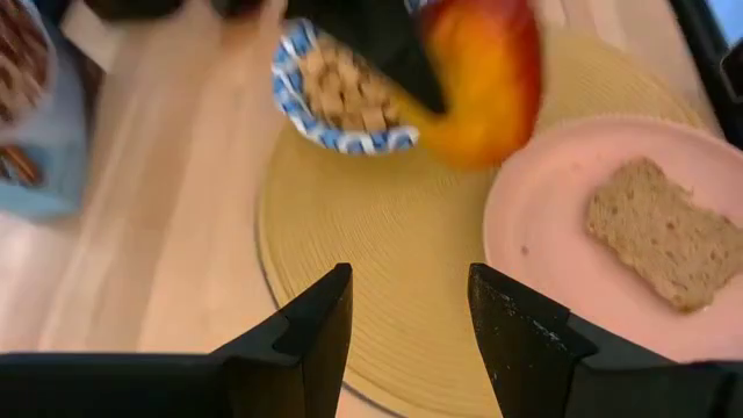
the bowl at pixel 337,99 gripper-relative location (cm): left 4, then up 4, then forward 25
